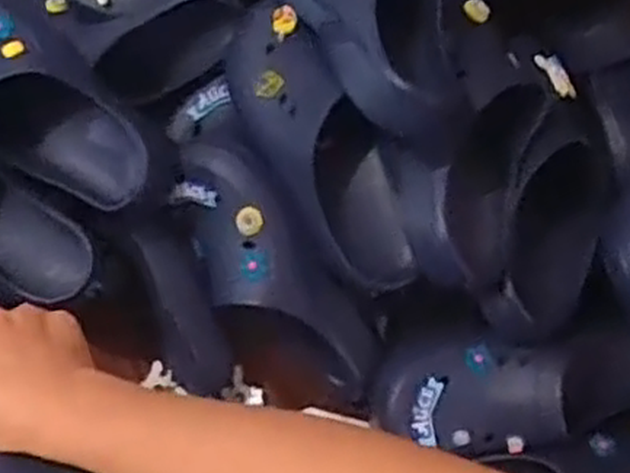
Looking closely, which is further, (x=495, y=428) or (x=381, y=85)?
(x=495, y=428)

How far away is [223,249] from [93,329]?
0.538ft

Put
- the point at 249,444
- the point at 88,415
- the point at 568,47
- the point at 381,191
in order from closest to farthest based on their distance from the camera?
the point at 249,444 < the point at 88,415 < the point at 381,191 < the point at 568,47

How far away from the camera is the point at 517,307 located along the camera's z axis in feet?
2.649

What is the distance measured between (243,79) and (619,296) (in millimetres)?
390

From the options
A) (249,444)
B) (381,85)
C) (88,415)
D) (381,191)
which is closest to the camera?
(249,444)

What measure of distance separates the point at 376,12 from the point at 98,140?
279 millimetres

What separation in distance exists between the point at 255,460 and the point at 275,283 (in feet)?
1.312

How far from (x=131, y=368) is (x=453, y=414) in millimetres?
314

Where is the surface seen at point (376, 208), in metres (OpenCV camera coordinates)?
(0.052, -0.024, 0.785)

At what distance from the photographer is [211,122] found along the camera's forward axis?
0.908 m

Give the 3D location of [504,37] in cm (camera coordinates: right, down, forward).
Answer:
(17.8, -18.8, 87.5)

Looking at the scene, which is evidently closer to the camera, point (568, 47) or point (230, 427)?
point (230, 427)

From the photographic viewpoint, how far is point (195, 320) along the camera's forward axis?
2.767 ft

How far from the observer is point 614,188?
815 mm

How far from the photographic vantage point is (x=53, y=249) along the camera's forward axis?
791 mm

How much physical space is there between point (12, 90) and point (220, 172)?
0.643ft

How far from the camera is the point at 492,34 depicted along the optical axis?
858mm

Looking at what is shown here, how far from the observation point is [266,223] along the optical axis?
32.39 inches

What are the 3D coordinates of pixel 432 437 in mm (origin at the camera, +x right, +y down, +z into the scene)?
(105, 180, 811)

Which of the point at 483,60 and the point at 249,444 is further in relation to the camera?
the point at 483,60

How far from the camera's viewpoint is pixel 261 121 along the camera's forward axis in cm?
84.3

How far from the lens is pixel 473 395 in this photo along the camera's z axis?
82.1 cm
